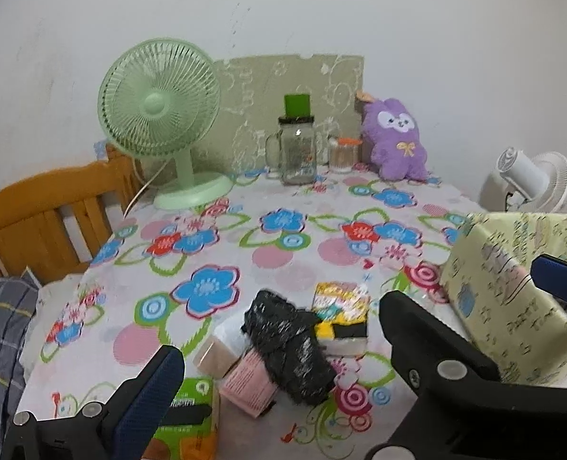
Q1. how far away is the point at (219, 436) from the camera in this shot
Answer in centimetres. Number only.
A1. 17.1

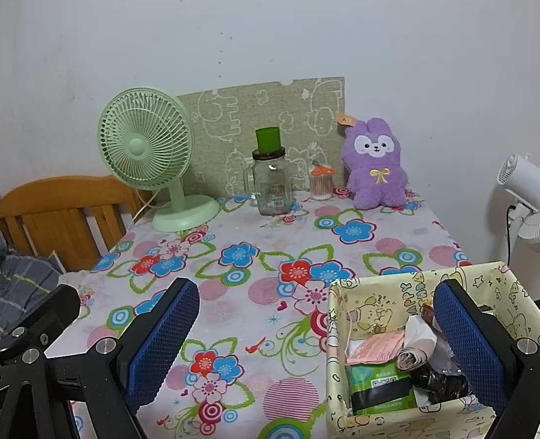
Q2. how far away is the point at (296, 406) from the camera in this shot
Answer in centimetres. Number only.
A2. 26.6

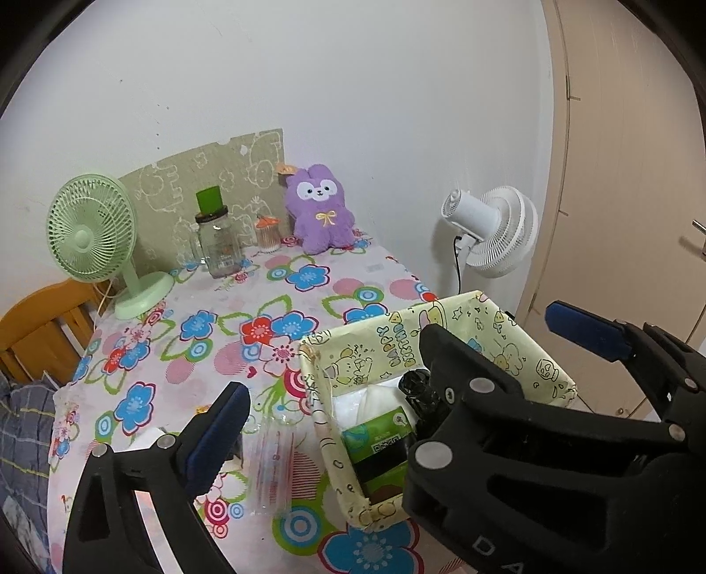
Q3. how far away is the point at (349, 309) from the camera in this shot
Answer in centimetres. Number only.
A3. 41.4

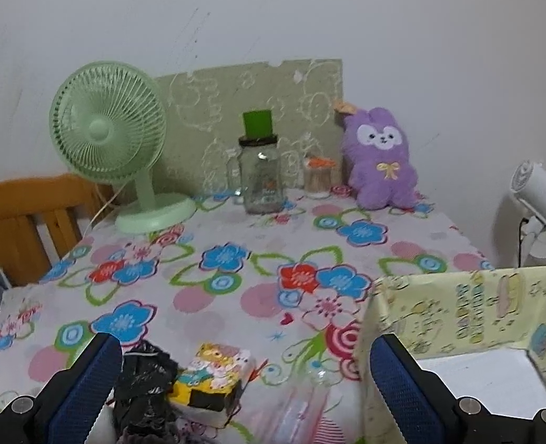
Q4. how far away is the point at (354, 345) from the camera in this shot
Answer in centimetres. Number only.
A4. 29.1

